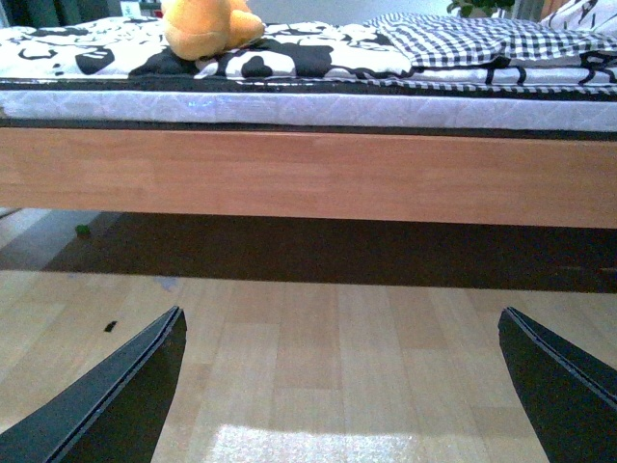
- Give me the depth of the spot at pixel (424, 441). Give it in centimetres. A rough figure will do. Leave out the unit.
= 64
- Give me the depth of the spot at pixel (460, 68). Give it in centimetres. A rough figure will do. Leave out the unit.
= 71
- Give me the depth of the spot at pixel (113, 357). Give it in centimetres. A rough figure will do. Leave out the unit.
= 8
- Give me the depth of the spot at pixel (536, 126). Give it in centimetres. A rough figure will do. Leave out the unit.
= 69
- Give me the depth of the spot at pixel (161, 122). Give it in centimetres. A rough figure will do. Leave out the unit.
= 71
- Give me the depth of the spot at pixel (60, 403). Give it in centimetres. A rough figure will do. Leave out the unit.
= 7
